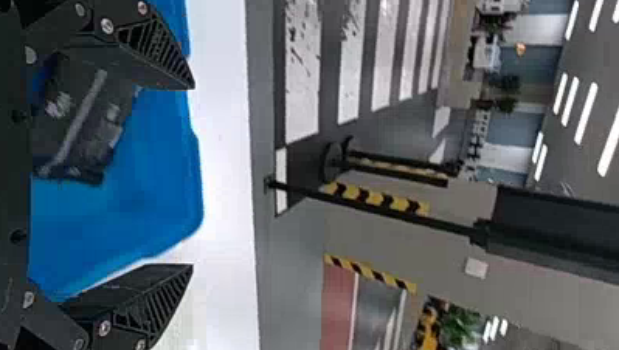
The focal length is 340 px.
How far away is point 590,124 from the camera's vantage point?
625.7 cm

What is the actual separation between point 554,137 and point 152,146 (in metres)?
11.231

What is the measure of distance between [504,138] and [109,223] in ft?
44.391

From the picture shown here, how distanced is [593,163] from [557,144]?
337.4 cm

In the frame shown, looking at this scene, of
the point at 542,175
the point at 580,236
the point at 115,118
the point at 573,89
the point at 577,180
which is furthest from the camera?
the point at 542,175

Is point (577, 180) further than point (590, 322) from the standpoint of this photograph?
Yes

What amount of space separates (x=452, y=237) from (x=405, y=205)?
0.381 meters

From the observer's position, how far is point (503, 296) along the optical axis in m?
2.220

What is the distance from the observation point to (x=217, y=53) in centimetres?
47.8

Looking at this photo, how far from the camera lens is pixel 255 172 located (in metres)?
1.858

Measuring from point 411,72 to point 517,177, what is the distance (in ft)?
32.277

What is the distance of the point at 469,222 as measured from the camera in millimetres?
2195

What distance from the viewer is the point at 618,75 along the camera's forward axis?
5.397m

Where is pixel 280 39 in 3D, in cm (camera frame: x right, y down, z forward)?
(-15.9, -73.5, 181.6)

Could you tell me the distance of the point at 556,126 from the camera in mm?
9048

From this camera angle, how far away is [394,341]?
24.083ft

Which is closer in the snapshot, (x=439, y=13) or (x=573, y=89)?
(x=439, y=13)

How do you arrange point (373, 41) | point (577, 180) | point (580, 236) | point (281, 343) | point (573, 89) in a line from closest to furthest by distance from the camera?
point (580, 236) → point (281, 343) → point (373, 41) → point (577, 180) → point (573, 89)

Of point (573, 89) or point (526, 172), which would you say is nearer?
point (573, 89)

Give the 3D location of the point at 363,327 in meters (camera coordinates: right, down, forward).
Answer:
(0.763, 2.153, 4.691)

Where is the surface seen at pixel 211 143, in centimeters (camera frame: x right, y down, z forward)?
(-14.5, -4.8, 50.1)

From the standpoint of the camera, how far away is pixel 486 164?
40.227 feet

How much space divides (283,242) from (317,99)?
1.004m
